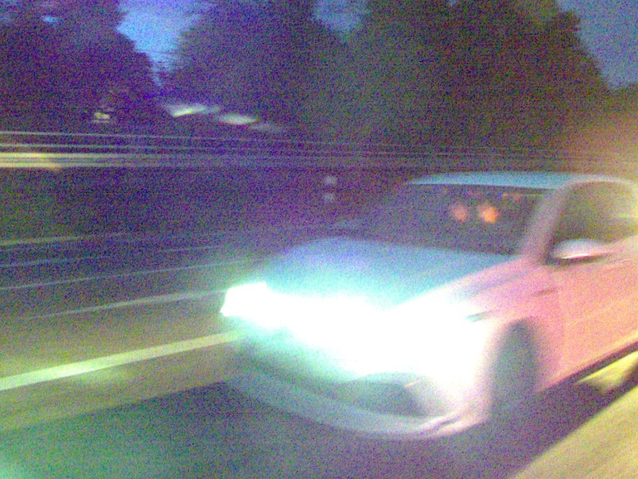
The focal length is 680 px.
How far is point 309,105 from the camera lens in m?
24.5

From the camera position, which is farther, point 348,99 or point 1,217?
point 348,99

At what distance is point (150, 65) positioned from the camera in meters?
45.6

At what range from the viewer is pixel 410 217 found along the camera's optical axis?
4949 mm

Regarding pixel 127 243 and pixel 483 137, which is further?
pixel 483 137

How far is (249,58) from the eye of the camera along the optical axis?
24081mm

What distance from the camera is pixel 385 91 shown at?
28.3 metres

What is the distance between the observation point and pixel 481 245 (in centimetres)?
436

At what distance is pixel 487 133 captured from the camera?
3238 centimetres

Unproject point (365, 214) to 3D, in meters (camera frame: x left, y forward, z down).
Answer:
(-0.35, 5.22, -0.18)

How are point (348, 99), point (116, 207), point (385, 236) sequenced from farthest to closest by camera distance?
point (348, 99), point (116, 207), point (385, 236)

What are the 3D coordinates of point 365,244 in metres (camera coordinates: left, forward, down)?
(-0.29, 4.50, 0.03)

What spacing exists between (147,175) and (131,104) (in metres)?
22.7

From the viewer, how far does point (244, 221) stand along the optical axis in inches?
623

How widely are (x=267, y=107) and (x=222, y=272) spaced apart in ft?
56.1

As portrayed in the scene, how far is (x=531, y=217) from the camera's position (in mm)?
4703

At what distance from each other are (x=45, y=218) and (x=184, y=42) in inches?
1396

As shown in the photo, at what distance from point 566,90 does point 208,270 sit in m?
29.4

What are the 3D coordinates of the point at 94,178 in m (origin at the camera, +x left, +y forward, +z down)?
(6.00, 17.58, -1.55)

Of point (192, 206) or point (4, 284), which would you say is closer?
point (4, 284)

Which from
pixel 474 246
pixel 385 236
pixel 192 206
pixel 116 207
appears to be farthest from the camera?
pixel 192 206

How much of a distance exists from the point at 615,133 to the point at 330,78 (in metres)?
24.4

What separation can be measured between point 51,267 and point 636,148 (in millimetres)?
43056
